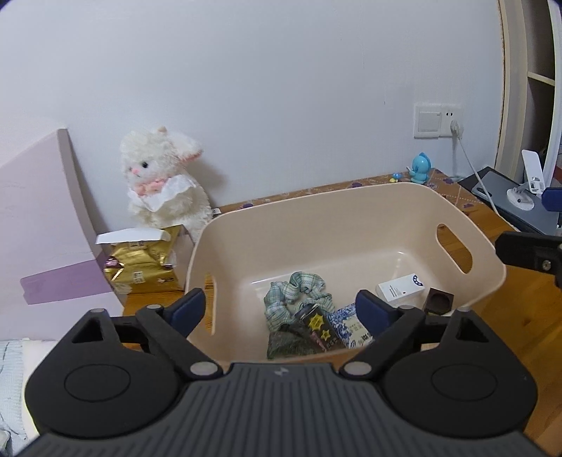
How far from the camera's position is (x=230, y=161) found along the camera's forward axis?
1.715 feet

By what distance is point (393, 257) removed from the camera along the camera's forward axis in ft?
1.197

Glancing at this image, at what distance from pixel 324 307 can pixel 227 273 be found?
130 millimetres

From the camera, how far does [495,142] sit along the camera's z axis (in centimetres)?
60.4

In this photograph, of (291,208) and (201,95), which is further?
(201,95)

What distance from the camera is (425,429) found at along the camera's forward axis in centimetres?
3.5

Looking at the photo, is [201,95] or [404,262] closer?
[404,262]

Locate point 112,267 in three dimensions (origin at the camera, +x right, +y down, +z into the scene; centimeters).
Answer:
(-27.1, 6.1, 35.6)

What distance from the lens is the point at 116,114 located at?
412mm

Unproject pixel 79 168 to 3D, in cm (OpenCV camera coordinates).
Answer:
(-45.1, -13.6, 44.6)

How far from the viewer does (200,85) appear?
42.5cm

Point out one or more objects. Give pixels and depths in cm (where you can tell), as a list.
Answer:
- tiny mushroom figurine [396,175]: 52.8 cm
- beige plastic storage bin [351,214]: 33.6 cm
- wooden counter [520,309]

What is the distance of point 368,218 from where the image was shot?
341 mm

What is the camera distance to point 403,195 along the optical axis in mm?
324

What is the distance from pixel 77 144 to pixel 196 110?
284 mm

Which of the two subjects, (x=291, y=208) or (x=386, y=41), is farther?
(x=386, y=41)

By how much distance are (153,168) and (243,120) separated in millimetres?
200

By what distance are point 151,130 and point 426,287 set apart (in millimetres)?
487
